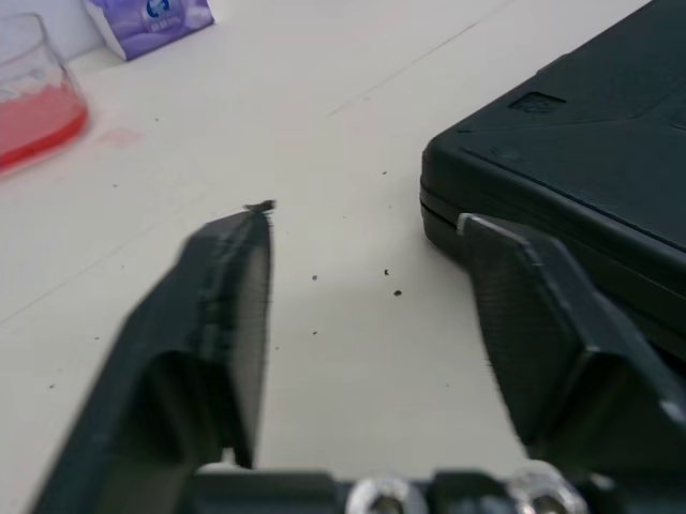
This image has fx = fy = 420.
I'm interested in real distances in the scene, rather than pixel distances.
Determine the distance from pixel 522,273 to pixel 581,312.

11 mm

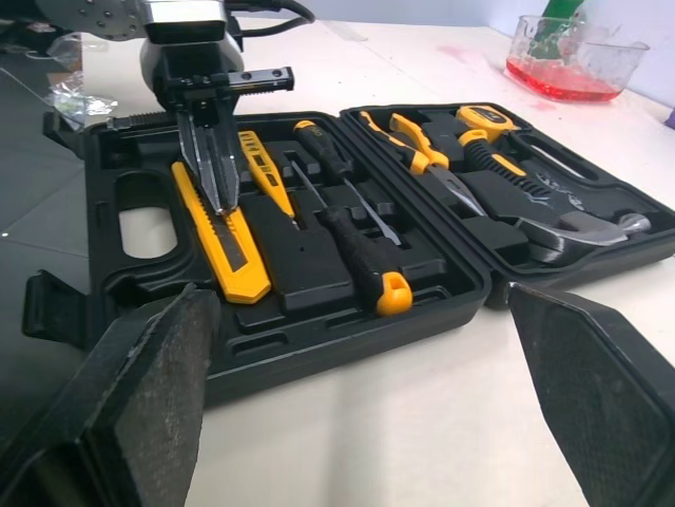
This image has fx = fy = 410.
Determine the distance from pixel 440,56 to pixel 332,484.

665 mm

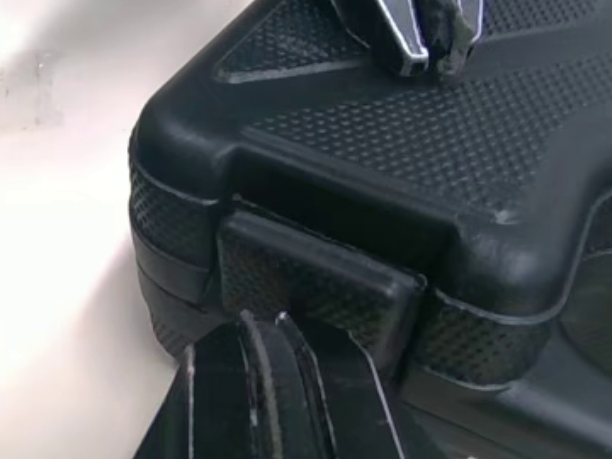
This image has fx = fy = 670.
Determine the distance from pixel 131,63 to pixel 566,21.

153 mm

